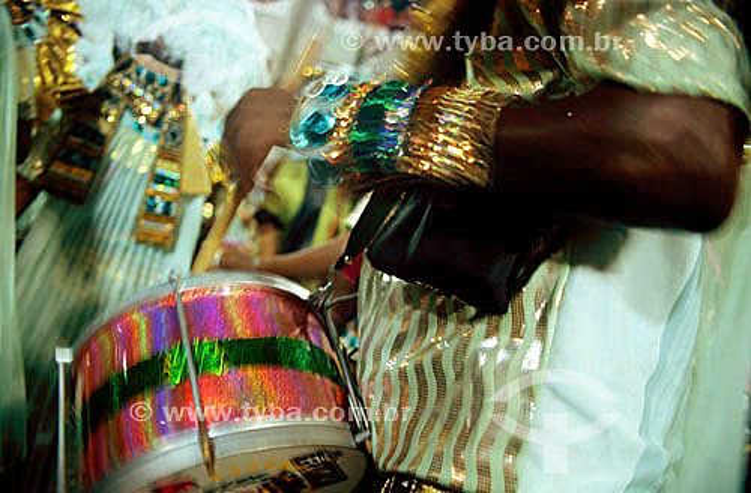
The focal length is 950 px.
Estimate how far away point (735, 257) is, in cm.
96.7
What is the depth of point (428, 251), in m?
0.980
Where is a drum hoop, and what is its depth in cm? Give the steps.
Location: (191, 284)
Opposite edges: (77, 338), (308, 290)
Apparent span = √((308 − 77)² + (338 − 290)²) = 236 px
Physical span ≈ 28.5 cm
Depth = focal length × physical span / apparent span = 950 × 28.5 / 236 = 114.7 cm
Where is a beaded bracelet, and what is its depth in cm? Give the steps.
Location: (404, 133)
Opposite edges: (290, 133), (494, 133)
Apparent span = 494 − 290 = 204 px
Physical span ≈ 19.3 cm
Depth = focal length × physical span / apparent span = 950 × 19.3 / 204 = 89.9 cm
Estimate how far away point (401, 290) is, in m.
1.086
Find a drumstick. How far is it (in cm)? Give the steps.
Location: (232, 188)
Opposite edges: (196, 272), (316, 41)
Apparent span = √((316 − 196)² + (272 − 41)²) = 260 px
Physical span ≈ 35.0 cm
Depth = focal length × physical span / apparent span = 950 × 35.0 / 260 = 127.9 cm
